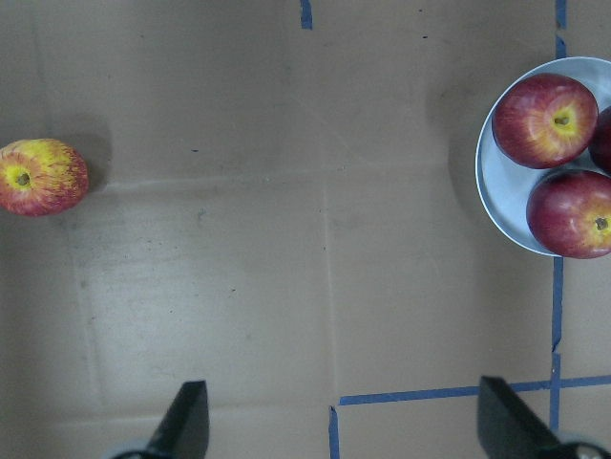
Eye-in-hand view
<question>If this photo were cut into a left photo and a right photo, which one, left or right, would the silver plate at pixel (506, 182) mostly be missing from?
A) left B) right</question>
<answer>A) left</answer>
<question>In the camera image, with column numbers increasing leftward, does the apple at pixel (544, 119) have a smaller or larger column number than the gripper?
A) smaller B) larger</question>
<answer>A) smaller</answer>
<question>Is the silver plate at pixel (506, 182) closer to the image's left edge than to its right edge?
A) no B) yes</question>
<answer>A) no</answer>
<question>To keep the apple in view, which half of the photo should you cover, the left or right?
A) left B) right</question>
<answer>A) left</answer>
